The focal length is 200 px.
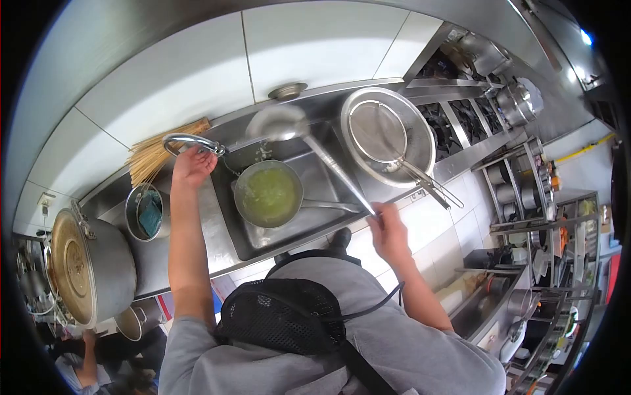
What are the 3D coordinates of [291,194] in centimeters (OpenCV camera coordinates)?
(-10.7, 0.7, 85.7)

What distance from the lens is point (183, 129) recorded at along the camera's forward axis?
0.426 metres

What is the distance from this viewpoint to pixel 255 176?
32.29 inches

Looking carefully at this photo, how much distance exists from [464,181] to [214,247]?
2.176 meters

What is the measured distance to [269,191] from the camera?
844 mm

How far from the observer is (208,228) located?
0.572 metres

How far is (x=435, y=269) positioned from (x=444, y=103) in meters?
1.356

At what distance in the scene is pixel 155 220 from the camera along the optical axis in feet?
1.450

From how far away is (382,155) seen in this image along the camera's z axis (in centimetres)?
63.4

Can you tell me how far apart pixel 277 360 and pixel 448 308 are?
4.840 ft

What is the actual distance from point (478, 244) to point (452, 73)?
5.703 feet

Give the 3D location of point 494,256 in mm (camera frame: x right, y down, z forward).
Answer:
(1509, 540, 1162)

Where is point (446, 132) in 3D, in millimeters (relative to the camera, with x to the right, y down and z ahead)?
(695, -321, 891)

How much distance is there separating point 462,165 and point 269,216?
3.261 feet

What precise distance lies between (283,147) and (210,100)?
45.9 cm

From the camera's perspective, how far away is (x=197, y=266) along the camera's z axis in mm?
324

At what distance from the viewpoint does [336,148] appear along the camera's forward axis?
2.445 ft

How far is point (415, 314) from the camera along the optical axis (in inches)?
13.72
